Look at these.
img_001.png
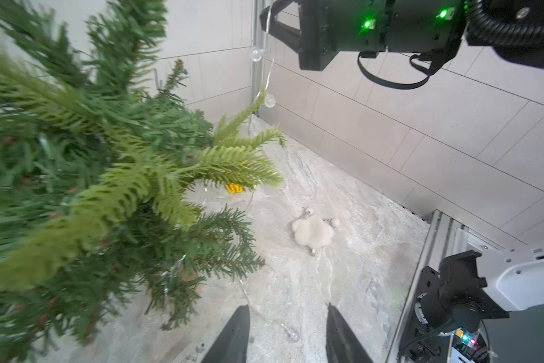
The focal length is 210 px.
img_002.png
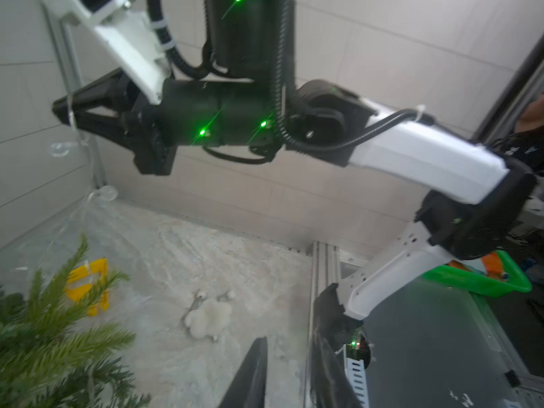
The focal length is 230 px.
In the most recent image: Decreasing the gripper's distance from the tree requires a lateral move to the left.
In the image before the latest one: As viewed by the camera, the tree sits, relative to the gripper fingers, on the left.
